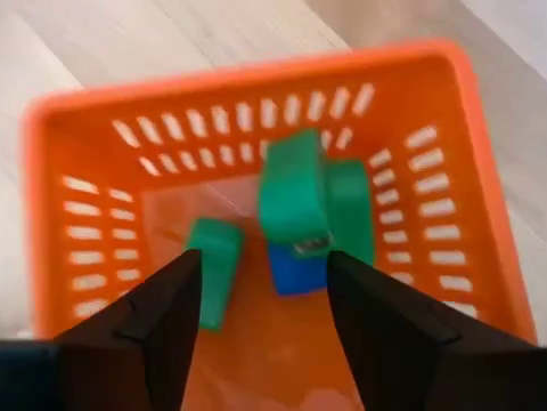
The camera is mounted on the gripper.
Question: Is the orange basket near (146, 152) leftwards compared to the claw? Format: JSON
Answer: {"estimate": true}

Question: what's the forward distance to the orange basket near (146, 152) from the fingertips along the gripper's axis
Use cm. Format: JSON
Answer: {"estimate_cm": 2.0}

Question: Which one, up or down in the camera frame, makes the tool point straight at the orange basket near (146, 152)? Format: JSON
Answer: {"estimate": "up"}

